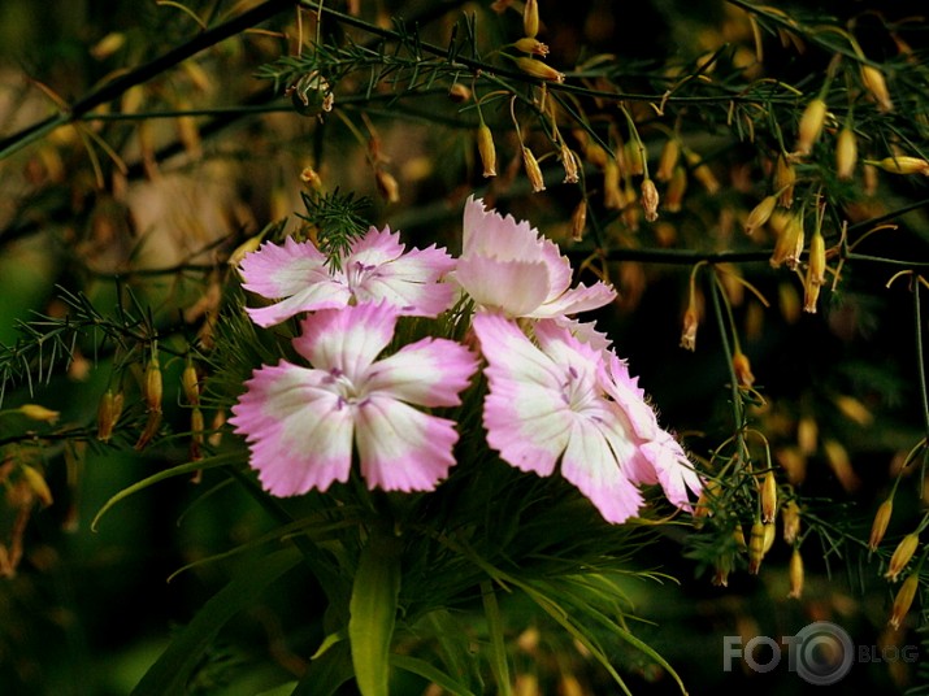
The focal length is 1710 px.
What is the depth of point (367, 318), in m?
0.200
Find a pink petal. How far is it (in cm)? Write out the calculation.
Pixel: (294, 430)
Opposite edges: (263, 368), (324, 490)
Size in the image = sqrt((324 - 263)^2 + (490 - 368)^2) = 136 px
Physical size ≈ 1.5 cm
Distance = focal length * physical size / size in the image = 1710 * 1.5 / 136 = 18.9 cm
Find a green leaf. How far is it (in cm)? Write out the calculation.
Pixel: (164, 477)
Opposite edges: (91, 522), (239, 453)
Size in the image = sqrt((239 - 91)^2 + (522 - 453)^2) = 163 px
Physical size ≈ 2.0 cm
Distance = focal length * physical size / size in the image = 1710 * 2.0 / 163 = 21.0 cm
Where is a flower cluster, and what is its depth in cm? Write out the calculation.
Pixel: (433, 373)
Opposite edges: (250, 314), (682, 451)
Size in the image = sqrt((682 - 250)^2 + (451 - 314)^2) = 453 px
Physical size ≈ 5.3 cm
Distance = focal length * physical size / size in the image = 1710 * 5.3 / 453 = 20.0 cm
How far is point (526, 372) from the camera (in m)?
0.199
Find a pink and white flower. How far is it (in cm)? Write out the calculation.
Pixel: (355, 407)
Opposite edges: (238, 433), (474, 370)
Size in the image = sqrt((474 - 238)^2 + (433 - 370)^2) = 244 px
Physical size ≈ 2.8 cm
Distance = focal length * physical size / size in the image = 1710 * 2.8 / 244 = 19.6 cm
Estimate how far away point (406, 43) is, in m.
0.224
